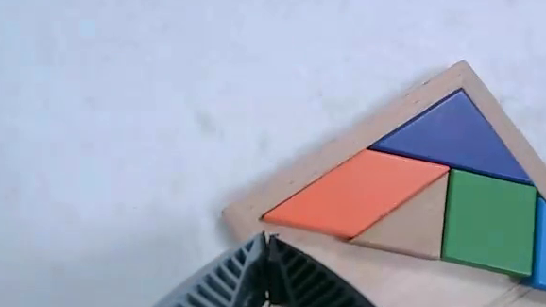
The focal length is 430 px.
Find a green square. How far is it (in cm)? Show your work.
Pixel: (490, 212)
Edges: (483, 267), (497, 178)
Size in pixels = √((497 − 483)² + (267 − 178)²) = 90 px
Physical size ≈ 3.5 cm
Distance from the camera = focal length × physical size / size in pixels = 430 × 3.5 / 90 = 16.7 cm
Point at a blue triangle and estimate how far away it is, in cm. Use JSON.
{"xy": [450, 134], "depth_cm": 17.1}
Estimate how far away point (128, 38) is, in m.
0.18
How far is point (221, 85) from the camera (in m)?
0.18
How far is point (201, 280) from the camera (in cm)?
10.4
